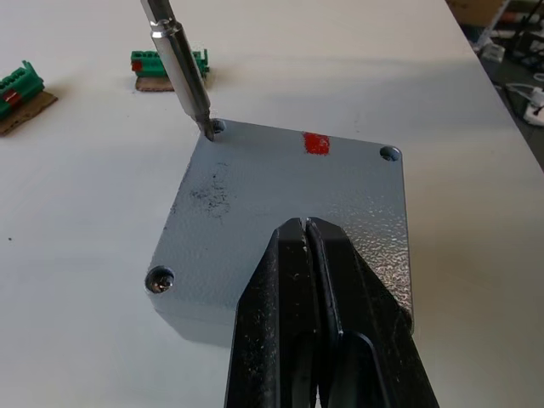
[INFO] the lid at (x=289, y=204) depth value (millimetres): 108
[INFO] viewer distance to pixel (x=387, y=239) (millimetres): 102
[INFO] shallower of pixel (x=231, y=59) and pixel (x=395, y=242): pixel (x=395, y=242)
